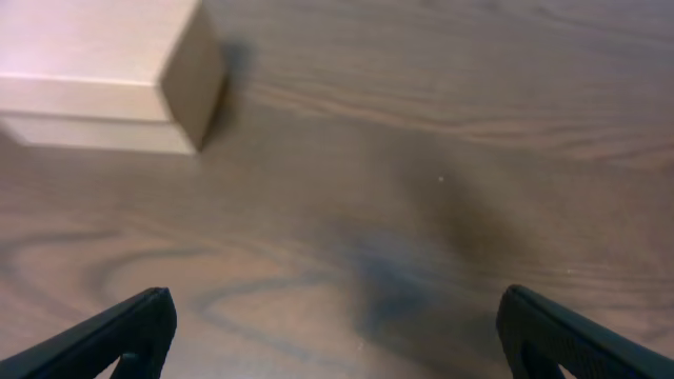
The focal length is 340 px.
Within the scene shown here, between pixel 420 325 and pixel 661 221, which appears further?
pixel 661 221

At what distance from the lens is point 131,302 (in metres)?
0.080

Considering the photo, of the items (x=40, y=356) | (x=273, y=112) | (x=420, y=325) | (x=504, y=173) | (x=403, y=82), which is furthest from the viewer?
(x=403, y=82)

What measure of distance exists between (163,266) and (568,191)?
0.395 metres

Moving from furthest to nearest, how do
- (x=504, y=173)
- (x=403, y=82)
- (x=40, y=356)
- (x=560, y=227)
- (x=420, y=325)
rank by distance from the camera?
(x=403, y=82) → (x=504, y=173) → (x=560, y=227) → (x=420, y=325) → (x=40, y=356)

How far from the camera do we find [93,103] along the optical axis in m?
0.294

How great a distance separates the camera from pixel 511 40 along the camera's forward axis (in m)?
0.463

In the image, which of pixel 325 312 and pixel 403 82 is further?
pixel 403 82

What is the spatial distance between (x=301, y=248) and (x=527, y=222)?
21.5 cm

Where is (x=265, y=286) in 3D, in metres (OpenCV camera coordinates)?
(-0.058, 0.085, 0.293)

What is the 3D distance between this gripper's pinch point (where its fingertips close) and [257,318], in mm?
208

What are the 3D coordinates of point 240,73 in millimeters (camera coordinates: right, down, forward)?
(-117, -144, 428)

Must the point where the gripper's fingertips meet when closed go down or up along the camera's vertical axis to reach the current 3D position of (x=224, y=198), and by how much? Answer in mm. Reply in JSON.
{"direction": "up", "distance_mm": 25}

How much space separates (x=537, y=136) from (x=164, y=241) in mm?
403

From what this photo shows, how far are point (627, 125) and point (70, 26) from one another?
0.586 meters

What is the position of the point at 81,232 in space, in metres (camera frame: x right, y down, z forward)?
(-0.237, 0.041, 0.317)

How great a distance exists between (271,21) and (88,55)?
25.8cm

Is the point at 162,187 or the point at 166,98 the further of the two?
the point at 162,187

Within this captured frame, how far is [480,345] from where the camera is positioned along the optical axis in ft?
0.884

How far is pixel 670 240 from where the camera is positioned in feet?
1.034

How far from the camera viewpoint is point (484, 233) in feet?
1.045

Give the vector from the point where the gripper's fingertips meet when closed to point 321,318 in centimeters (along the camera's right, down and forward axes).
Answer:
(-1.0, 7.2, 18.5)

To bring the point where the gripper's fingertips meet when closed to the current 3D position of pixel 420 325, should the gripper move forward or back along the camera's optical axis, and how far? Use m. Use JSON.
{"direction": "forward", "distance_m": 0.182}

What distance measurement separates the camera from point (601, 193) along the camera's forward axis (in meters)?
0.341

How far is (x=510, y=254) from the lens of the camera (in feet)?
1.012

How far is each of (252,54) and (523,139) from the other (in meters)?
0.347

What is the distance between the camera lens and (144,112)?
29.8cm
